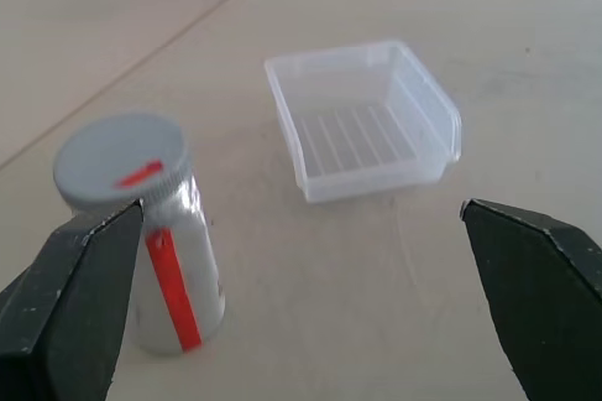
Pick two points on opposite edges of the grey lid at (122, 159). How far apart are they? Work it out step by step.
True size ≈ 4.7 cm
Endpoints: (55, 167), (188, 153)
Size in pixels = √((188 − 55)² + (167 − 153)²) = 134 px
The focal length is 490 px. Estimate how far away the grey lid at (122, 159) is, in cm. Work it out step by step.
Depth = focal length × true size ÷ size in pixels = 490 × 4.7 ÷ 134 = 17.2 cm
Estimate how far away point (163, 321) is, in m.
0.219
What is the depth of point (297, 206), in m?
0.296
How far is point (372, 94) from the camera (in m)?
0.360
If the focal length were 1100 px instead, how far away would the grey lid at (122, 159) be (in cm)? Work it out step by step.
Depth = focal length × true size ÷ size in pixels = 1100 × 4.7 ÷ 134 = 38.6 cm
